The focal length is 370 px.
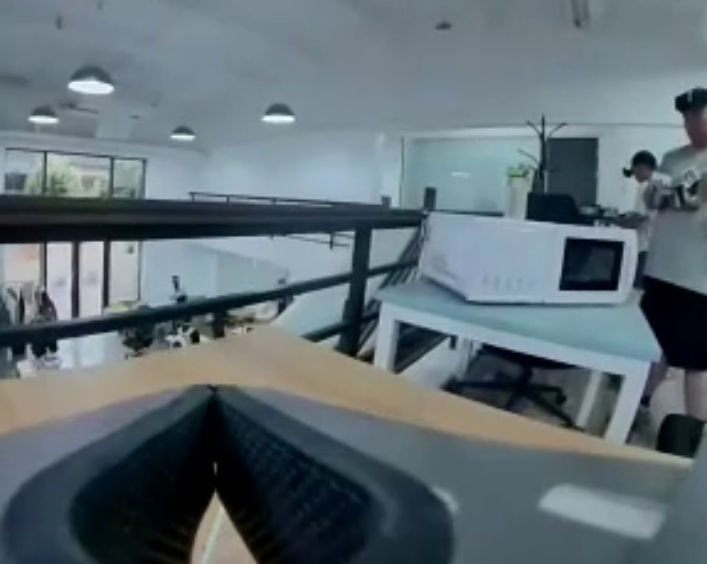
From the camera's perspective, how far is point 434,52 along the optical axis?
16.856 ft

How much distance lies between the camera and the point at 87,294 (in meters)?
6.834

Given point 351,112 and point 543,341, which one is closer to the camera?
point 543,341

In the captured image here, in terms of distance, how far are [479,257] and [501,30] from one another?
5.176m

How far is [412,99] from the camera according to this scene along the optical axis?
5507mm

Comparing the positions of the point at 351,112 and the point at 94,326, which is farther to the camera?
the point at 351,112

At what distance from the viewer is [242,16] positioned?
163.53 inches

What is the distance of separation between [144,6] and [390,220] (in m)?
4.705

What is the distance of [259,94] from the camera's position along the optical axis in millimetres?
6504

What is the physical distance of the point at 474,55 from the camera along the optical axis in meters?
4.911

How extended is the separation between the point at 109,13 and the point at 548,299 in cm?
556.3

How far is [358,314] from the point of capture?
4.526ft

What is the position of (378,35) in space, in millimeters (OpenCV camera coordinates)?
(597, -3711, 5129)

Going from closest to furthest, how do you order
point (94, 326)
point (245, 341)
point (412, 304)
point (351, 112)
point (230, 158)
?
point (94, 326), point (245, 341), point (412, 304), point (351, 112), point (230, 158)

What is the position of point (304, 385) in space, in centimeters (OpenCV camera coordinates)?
(-7.5, 17.0, 61.4)

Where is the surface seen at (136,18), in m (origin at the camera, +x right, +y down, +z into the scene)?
(-2.762, -3.642, 3.672)

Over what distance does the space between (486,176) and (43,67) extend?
801.6 centimetres

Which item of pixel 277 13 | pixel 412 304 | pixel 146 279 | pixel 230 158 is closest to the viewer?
pixel 412 304

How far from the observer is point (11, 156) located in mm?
4111

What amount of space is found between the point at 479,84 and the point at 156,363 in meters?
5.718

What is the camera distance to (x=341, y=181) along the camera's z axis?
6.622 meters

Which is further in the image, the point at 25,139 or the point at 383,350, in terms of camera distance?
the point at 25,139

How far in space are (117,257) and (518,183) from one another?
8404 millimetres
